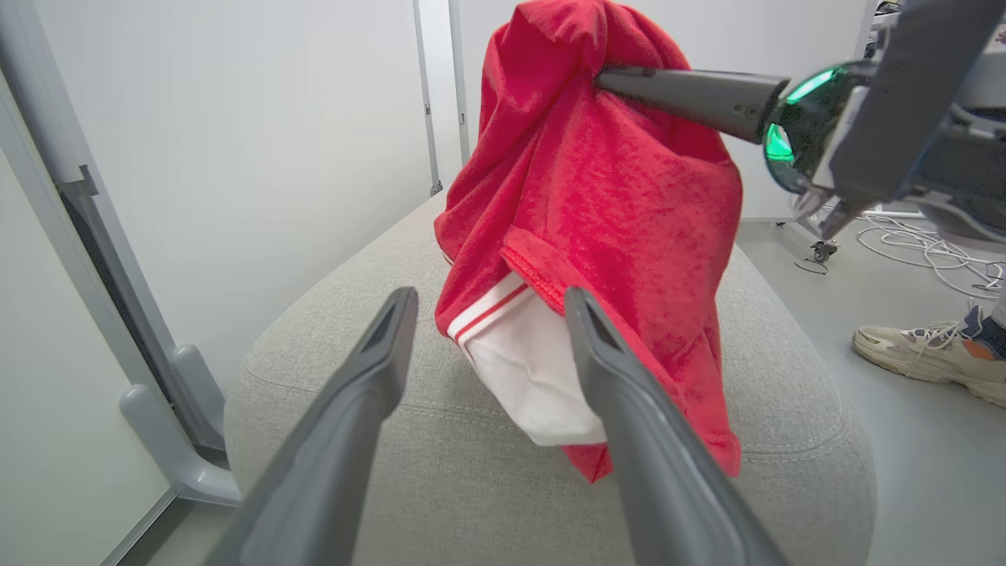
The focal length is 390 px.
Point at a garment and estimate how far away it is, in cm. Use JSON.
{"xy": [597, 197], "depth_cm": 16.9}
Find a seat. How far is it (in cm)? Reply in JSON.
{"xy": [440, 440], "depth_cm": 27.6}
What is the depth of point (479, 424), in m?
0.273
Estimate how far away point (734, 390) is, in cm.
26.3
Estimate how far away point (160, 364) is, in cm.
50.5
